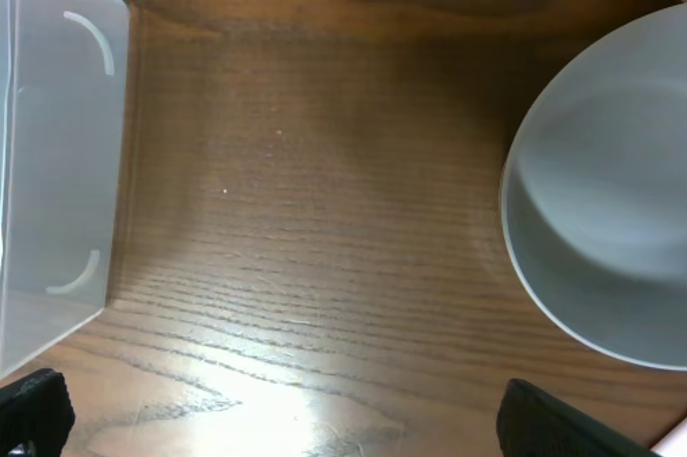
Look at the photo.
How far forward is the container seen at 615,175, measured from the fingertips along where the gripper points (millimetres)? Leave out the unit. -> 112
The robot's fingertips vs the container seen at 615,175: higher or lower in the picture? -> lower
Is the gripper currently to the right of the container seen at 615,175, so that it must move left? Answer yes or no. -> no
